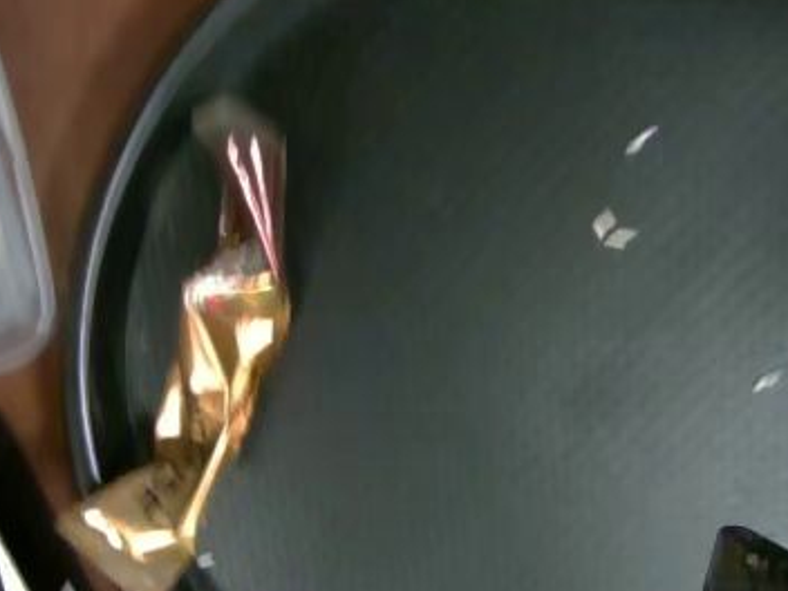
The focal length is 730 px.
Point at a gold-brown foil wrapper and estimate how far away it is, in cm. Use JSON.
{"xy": [130, 527], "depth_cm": 25.1}
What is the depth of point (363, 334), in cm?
25.9
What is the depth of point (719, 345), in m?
0.253
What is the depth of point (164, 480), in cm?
25.4
